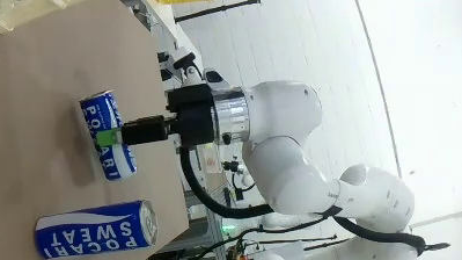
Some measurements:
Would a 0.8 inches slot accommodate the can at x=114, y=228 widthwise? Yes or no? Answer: No
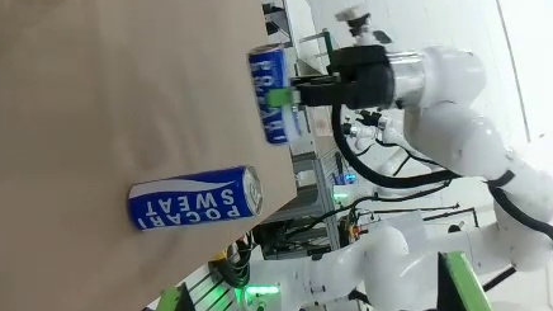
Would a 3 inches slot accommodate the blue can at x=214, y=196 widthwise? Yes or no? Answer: Yes
